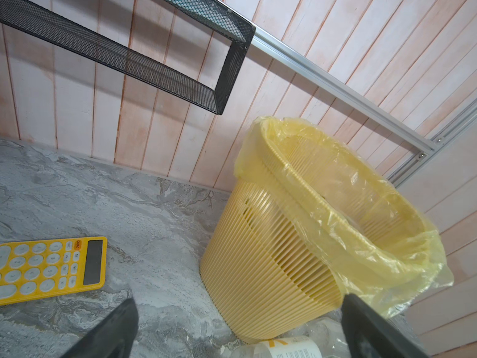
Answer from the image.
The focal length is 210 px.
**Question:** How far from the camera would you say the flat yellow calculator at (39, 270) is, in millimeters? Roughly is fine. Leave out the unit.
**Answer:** 296

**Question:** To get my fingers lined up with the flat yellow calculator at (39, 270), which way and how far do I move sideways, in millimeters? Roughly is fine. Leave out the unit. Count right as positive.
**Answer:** -288

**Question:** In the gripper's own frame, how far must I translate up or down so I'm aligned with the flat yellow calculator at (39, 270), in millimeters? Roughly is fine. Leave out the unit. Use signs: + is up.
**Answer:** -145

